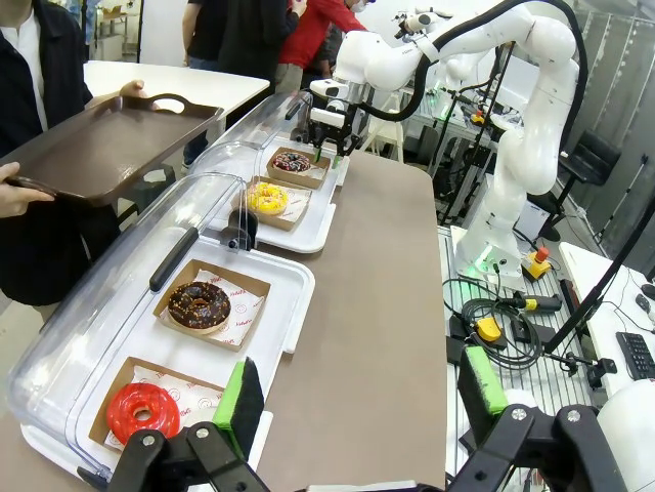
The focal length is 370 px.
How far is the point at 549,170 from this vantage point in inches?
30.20

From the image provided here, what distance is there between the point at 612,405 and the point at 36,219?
0.858m

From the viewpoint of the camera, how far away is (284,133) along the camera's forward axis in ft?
3.451

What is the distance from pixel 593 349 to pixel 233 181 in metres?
1.024

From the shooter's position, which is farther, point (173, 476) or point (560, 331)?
point (560, 331)

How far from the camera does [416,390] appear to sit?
0.521m

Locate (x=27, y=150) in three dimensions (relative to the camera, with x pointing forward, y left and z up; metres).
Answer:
(0.428, 0.468, 0.157)

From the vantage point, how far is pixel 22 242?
47.6 cm

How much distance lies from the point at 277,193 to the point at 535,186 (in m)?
0.617

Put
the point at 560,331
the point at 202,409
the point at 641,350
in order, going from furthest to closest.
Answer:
1. the point at 641,350
2. the point at 560,331
3. the point at 202,409

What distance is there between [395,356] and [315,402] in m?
0.156

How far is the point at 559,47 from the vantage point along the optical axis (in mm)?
582

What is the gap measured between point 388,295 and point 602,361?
0.622 metres

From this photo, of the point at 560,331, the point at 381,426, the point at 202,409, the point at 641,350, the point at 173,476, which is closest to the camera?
the point at 173,476

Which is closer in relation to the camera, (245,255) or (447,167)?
(245,255)

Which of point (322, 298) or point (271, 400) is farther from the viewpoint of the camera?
point (322, 298)

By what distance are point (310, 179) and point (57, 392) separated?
0.707m

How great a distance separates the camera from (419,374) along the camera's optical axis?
0.545m

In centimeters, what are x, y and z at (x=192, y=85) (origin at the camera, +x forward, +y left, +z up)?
(135.4, 55.0, 67.7)

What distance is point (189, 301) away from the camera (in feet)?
1.695

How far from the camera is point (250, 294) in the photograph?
1.914ft

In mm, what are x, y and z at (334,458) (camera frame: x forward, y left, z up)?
(420, -9, -262)

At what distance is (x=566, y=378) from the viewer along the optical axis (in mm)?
767
